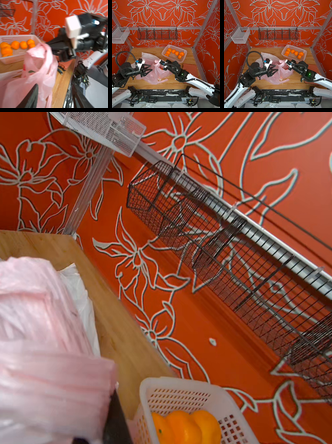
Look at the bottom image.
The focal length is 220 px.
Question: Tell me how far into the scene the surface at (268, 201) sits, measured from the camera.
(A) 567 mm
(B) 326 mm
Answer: (A)

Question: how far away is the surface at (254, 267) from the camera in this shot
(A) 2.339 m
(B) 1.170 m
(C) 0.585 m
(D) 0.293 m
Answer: (C)

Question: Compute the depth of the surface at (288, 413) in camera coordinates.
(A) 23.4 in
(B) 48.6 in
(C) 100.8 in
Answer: (A)

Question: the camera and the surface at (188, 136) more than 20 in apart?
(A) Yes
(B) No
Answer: (A)

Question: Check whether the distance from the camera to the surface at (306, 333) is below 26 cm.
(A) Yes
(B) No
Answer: (B)

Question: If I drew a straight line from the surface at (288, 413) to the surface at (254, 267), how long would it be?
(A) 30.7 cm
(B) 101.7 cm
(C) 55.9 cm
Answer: (A)

